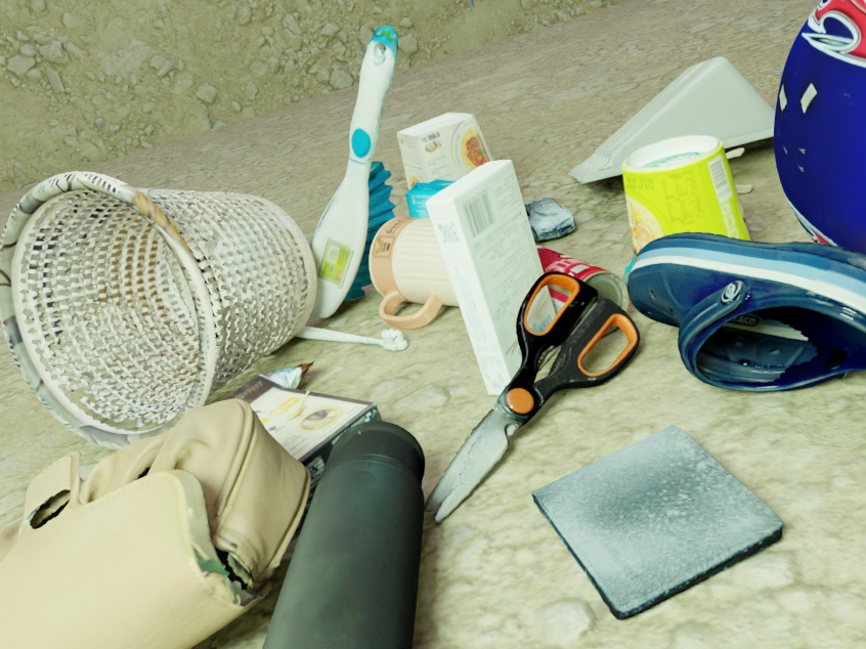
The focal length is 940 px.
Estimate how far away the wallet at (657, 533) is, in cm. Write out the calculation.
Opposite edges: (575, 559), (733, 475)
Physical size parallel to the image plane ~ 9.7 cm
Size in pixels = sqrt((733 - 575)**2 + (559 - 475)**2) = 179 px
Depth = focal length * physical size / size in pixels = 940 * 9.7 / 179 = 50.9 cm
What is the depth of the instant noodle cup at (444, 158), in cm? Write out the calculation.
Opposite edges: (405, 176), (487, 145)
Physical size parallel to the image plane ~ 10.3 cm
Size in pixels = sqrt((487 - 405)**2 + (176 - 145)**2) = 88 px
Depth = focal length * physical size / size in pixels = 940 * 10.3 / 88 = 110.0 cm
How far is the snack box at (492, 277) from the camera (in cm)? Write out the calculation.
Opposite edges: (459, 178), (517, 371)
Physical size parallel to the image plane ~ 14.9 cm
Size in pixels = sqrt((517 - 459)**2 + (371 - 178)**2) = 202 px
Depth = focal length * physical size / size in pixels = 940 * 14.9 / 202 = 69.3 cm
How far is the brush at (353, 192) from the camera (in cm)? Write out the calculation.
Opposite edges: (395, 30), (313, 319)
Physical size parallel to the image plane ~ 27.7 cm
Size in pixels = sqrt((395 - 313)**2 + (319 - 30)**2) = 300 px
Depth = focal length * physical size / size in pixels = 940 * 27.7 / 300 = 86.8 cm
